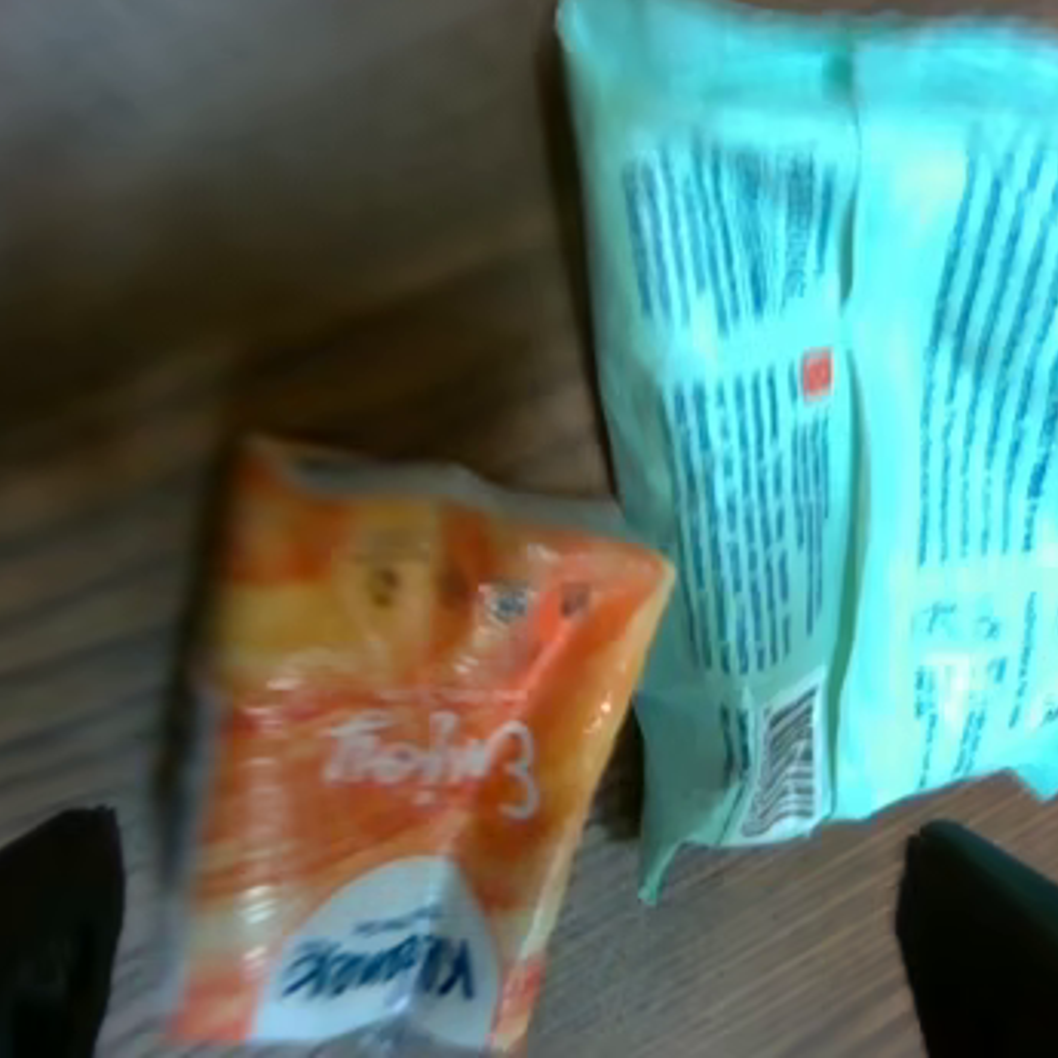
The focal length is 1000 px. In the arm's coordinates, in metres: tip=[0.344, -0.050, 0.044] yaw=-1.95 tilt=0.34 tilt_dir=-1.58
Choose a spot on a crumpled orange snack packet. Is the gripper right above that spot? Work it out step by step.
Crumpled orange snack packet: pixel (409, 765)
Spot straight below the gripper: (445, 722)
Error right in the image ≈ -0.004 m
Error up in the image ≈ -0.006 m
Image right, in the arm's axes = (cos(yaw), sin(yaw)) = (cos(-1.95), sin(-1.95)) = (-0.370, -0.929)
Image up, in the arm's axes = (-sin(yaw), cos(yaw)) = (0.929, -0.370)
Move = error right × image right + error up × image up = -0.004 × (-0.370, -0.929) + (-0.006) × (0.929, -0.370) = (-0.004, 0.006) m
New position = tip + move = (0.344, -0.050) + (-0.004, 0.006) = (0.340, -0.044) m
Length of the move = √((-0.004)² + 0.006²) = 0.007 m
Lined up (within 0.02 m)? 0.007 < 0.02, so yes
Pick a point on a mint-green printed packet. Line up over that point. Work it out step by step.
Mint-green printed packet: pixel (866, 415)
Spot straight below the gripper: (445, 722)
Error right in the image ≈ 0.058 m
Error up in the image ≈ 0.034 m
Image right, in the arm's axes = (cos(yaw), sin(yaw)) = (cos(-1.95), sin(-1.95)) = (-0.370, -0.929)
Image up, in the arm's axes = (-sin(yaw), cos(yaw)) = (0.929, -0.370)
Move = error right × image right + error up × image up = 0.058 × (-0.370, -0.929) + 0.034 × (0.929, -0.370) = (0.010, -0.066) m
New position = tip + move = (0.344, -0.050) + (0.010, -0.066) = (0.354, -0.116) m
Length of the move = √(0.010² + (-0.066)²) = 0.067 m
Already lined up (within 0.02 m)? 0.067 ≥ 0.02, so no
